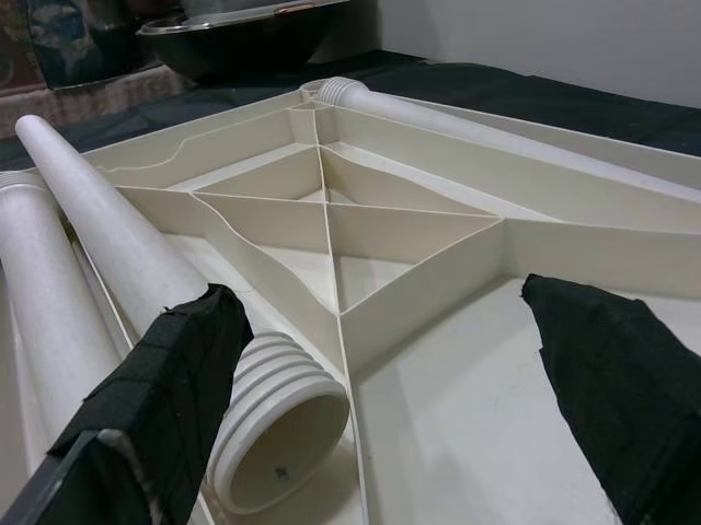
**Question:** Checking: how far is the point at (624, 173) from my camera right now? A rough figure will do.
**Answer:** It's about 25 centimetres away.

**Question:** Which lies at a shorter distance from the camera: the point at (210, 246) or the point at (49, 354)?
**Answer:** The point at (49, 354) is in front.

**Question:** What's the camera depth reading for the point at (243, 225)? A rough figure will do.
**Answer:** Close to 27 centimetres.

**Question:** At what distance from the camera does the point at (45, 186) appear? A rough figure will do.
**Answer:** It's about 31 centimetres away.

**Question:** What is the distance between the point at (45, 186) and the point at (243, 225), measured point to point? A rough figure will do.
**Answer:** About 16 centimetres apart.

